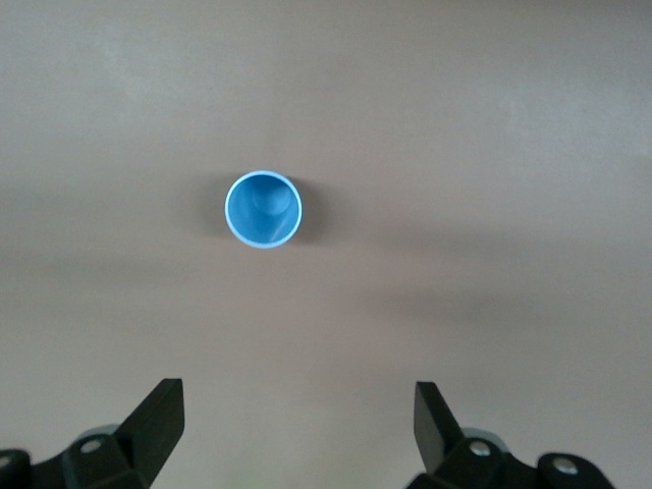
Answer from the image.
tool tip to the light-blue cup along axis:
0.354 m
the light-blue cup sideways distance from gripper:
left 0.070 m
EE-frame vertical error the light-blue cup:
up 0.067 m
